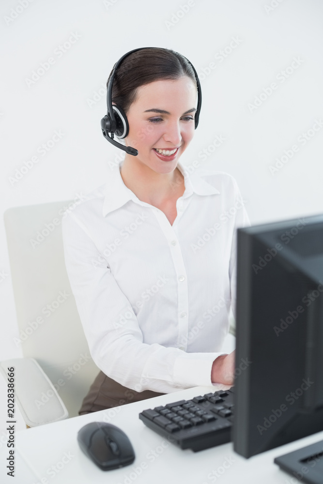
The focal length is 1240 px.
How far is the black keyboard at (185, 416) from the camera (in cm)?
236.2
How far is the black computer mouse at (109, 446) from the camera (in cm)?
231.3
